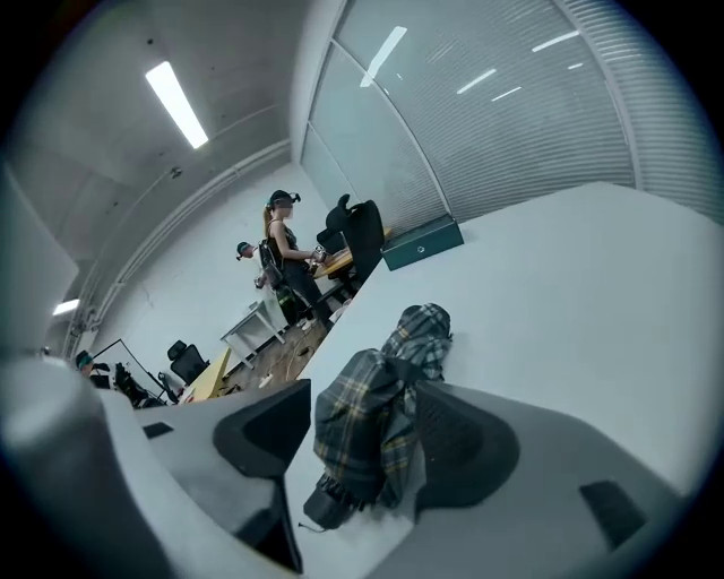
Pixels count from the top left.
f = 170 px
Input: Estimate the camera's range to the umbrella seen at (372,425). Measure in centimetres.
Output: 10.2 cm
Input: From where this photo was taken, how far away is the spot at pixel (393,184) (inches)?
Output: 50.4 in
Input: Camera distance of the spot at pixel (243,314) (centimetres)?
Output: 257.0 cm
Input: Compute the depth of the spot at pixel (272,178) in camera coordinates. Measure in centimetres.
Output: 245.9 cm
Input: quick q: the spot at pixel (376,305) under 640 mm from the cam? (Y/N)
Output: Y
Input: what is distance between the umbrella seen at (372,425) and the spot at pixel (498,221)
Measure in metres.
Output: 0.595 m
